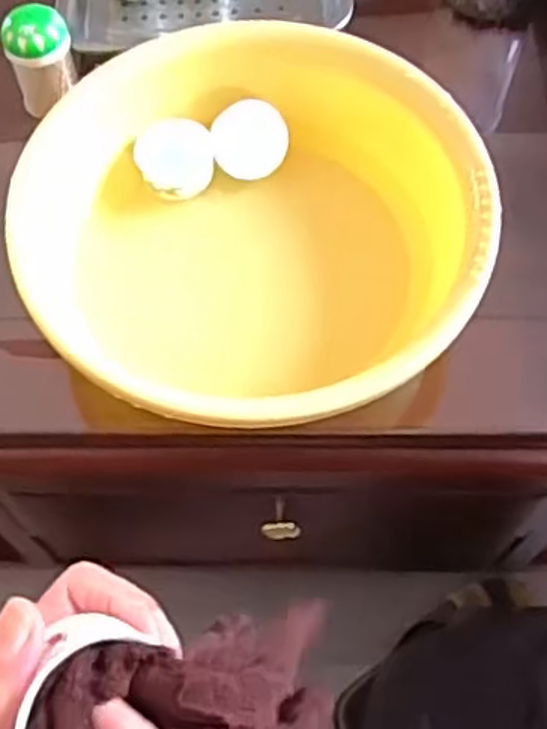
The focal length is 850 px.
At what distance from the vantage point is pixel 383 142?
57.9cm

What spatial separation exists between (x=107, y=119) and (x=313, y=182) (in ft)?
0.49

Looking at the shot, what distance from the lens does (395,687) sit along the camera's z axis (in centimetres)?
83.2

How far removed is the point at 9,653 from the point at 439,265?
1.273ft

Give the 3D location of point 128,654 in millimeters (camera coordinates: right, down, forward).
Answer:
(-46, 91, 279)

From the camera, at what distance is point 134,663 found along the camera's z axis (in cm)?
27.9

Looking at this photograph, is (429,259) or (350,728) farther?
(350,728)

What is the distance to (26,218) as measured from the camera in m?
0.52

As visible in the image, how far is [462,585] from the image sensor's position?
0.98 metres

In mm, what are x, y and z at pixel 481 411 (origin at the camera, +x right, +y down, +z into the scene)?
(148, 32, 618)

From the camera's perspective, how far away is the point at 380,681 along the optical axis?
2.831 feet

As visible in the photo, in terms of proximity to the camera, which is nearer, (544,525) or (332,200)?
(332,200)

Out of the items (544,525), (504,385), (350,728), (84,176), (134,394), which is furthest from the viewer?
(350,728)

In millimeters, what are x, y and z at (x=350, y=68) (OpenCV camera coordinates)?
(53, -204, 570)

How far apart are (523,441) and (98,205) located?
0.34 metres

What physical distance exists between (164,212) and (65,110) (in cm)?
9.9

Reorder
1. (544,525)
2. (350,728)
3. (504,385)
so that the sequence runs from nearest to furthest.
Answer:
(504,385)
(544,525)
(350,728)

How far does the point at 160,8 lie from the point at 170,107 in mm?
135

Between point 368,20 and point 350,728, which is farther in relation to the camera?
point 350,728

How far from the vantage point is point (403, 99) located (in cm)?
55.0

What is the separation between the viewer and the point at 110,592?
1.013 feet

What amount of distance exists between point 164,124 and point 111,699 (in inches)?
16.21

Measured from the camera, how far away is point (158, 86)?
1.884ft
